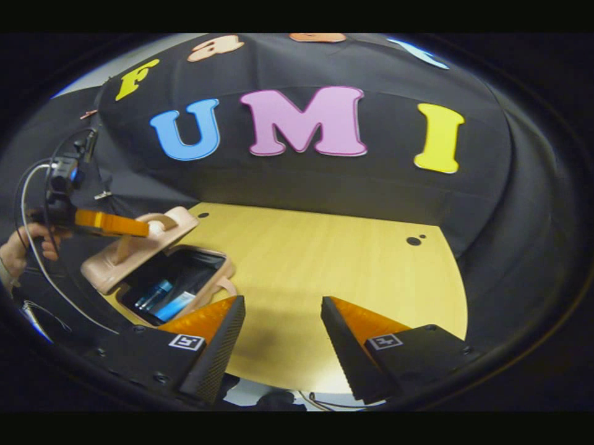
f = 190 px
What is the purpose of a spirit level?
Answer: A spirit level is used to check whether a surface is perfectly horizontal or vertical.
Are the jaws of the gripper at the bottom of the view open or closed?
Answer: The jaws are open.
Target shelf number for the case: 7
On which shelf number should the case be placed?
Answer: The case should be placed on shelf number 7.
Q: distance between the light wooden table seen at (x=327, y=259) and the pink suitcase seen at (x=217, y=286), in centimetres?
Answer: 31.0 cm
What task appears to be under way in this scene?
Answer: A case appears to be in the process of being opened or closed with hand-held grippers.
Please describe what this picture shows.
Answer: A wide-angle view shows a gripper above a light wooden table, with an open pinkish case on the left, a second gripper near its lid, and colourful letters on a black backdrop.
